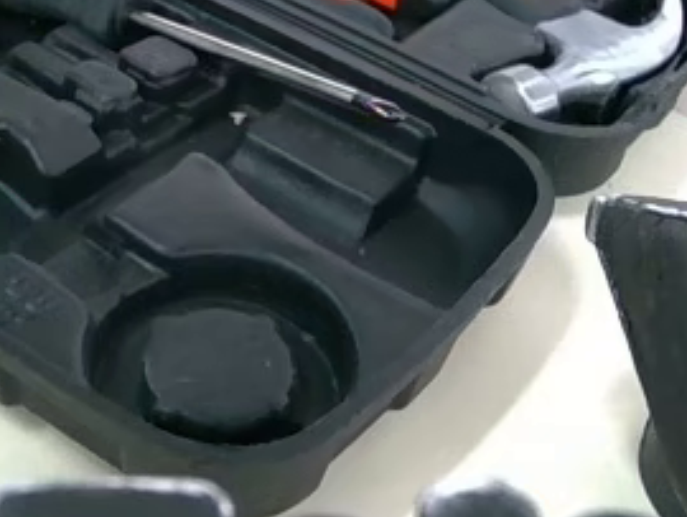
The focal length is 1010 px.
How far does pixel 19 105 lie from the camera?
257 mm

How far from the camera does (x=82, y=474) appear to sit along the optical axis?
0.20m

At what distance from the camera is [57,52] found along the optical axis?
0.29 m

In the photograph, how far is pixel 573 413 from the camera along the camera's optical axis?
238mm

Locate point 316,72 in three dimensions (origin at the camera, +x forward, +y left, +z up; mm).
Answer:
(291, 8, 54)

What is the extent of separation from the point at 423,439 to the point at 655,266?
139 mm

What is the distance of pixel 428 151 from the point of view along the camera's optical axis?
278 millimetres

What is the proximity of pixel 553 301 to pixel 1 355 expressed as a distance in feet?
0.46

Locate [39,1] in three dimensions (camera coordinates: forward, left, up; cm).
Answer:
(30.0, 9.5, 8.0)

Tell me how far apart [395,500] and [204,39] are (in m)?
0.15

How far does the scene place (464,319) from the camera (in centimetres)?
21.9

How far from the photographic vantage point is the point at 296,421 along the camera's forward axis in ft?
0.69

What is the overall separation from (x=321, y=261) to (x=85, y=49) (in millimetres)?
112

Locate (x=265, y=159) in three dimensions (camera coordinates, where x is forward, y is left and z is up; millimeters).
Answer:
(270, 21, 27)

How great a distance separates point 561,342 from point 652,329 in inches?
6.33

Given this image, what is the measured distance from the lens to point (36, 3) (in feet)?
0.98

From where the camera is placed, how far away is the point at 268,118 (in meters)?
0.28

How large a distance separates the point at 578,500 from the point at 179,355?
89 millimetres
